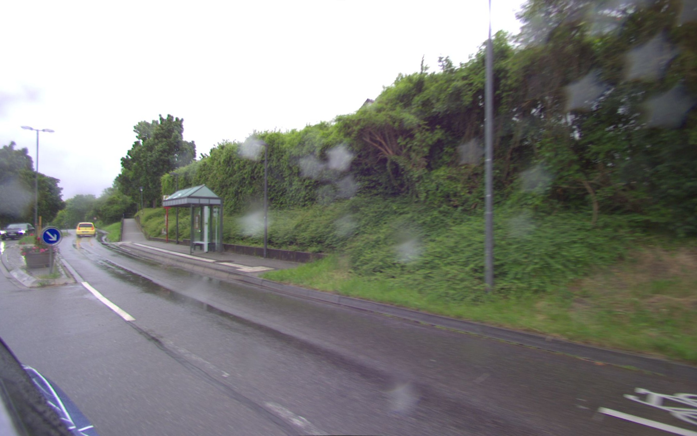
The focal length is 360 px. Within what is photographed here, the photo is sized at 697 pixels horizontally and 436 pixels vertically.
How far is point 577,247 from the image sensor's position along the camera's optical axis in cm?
641

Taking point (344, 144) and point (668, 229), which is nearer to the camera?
point (668, 229)

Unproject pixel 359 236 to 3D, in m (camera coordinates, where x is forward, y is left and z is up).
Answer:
(11.00, -0.50, -0.57)

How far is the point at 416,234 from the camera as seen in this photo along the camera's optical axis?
9080 mm

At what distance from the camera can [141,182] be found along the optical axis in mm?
48565

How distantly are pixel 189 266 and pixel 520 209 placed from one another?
36.6 feet

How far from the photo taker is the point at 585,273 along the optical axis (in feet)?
19.7

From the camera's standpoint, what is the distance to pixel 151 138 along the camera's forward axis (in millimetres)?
41564

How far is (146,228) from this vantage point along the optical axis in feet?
113

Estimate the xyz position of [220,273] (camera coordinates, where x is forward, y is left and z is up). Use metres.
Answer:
(11.32, 3.82, -1.71)

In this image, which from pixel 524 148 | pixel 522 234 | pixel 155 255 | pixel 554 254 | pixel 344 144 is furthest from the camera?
pixel 155 255

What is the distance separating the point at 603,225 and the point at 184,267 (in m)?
12.8

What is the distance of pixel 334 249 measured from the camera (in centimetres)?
1199

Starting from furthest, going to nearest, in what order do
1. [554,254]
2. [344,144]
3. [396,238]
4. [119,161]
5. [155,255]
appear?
1. [119,161]
2. [155,255]
3. [344,144]
4. [396,238]
5. [554,254]

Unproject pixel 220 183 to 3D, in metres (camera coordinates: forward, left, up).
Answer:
(22.22, 7.55, 1.99)

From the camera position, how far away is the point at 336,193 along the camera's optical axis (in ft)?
47.5

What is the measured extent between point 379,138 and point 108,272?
9.45 m

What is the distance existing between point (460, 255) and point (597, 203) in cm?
269

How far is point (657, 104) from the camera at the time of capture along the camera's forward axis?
608 centimetres

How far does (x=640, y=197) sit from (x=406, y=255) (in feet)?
15.1

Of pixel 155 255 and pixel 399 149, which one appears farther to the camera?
pixel 155 255

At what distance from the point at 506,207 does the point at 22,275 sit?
12.9 m

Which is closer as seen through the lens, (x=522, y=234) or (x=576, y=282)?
(x=576, y=282)
